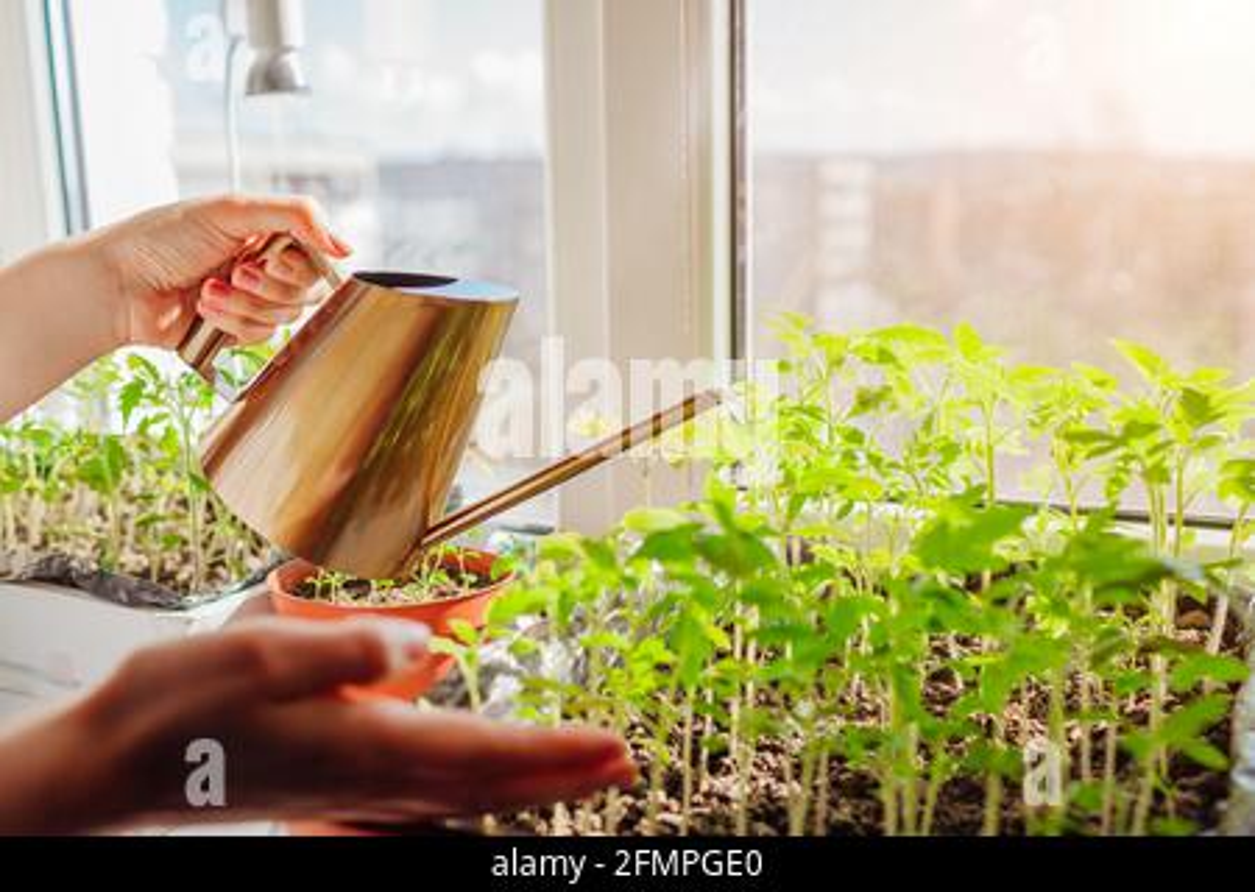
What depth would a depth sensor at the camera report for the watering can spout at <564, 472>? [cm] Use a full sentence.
The scene depth at the watering can spout at <564, 472> is 95.9 cm.

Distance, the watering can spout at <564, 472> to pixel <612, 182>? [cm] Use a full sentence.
The distance separating the watering can spout at <564, 472> and pixel <612, 182> is roughly 32.6 cm.

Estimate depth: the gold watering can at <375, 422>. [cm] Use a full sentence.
Looking through the camera, the gold watering can at <375, 422> is about 95.0 cm away.

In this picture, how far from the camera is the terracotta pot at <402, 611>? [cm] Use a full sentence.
In camera coordinates, the terracotta pot at <402, 611> has a depth of 101.8 cm.

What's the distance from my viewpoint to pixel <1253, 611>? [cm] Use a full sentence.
Measured from the camera, pixel <1253, 611> is 102.5 cm away.

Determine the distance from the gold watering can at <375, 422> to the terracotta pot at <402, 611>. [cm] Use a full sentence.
The estimated distance from the terracotta pot at <402, 611> to the gold watering can at <375, 422> is 11.9 cm.

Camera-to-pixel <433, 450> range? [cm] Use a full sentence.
From the viewpoint of this photo, pixel <433, 450> is 97.2 cm away.

